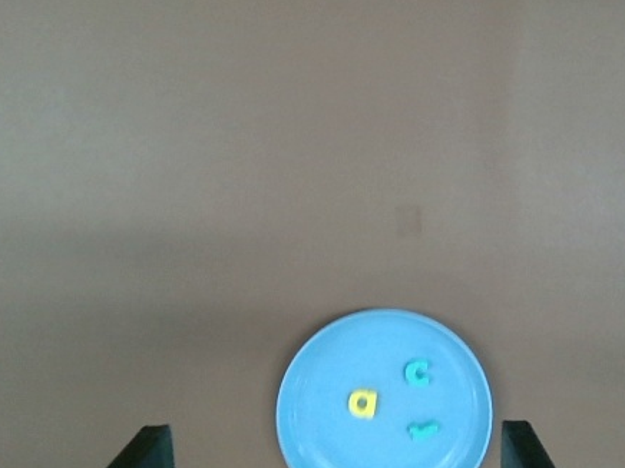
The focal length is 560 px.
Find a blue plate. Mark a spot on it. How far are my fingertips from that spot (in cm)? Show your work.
Where the fingertips would meet: at (340, 436), depth ≈ 16.4 cm
Blue plate: at (386, 402), depth ≈ 52.8 cm
Forward = object depth - fingertip depth = 52.8 - 16.4 = 36.4 cm
Right of the fingertips ≈ 2.0 cm
Down from the fingertips ≈ 10.6 cm
Straight-line distance = sqrt(forward^2 + right^2 + down^2) = sqrt(36.4^2 + 2.0^2 + 10.6^2) = 38.0 cm
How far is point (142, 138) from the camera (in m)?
0.52
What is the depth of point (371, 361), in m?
0.53
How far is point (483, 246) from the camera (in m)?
0.53
